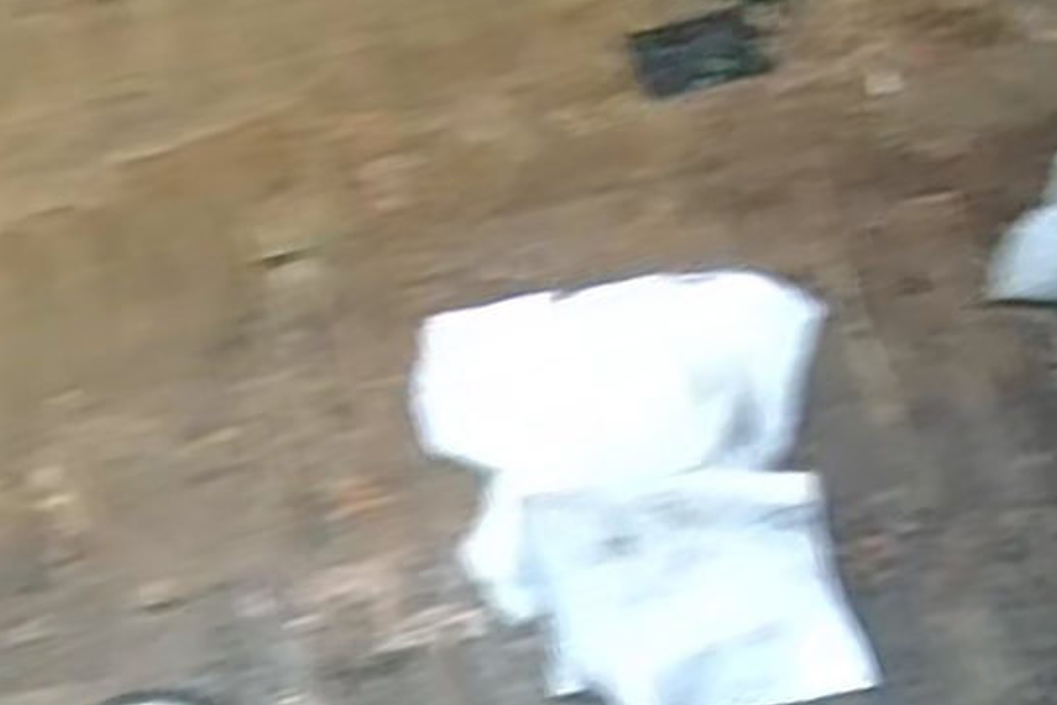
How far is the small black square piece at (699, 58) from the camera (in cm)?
50.6
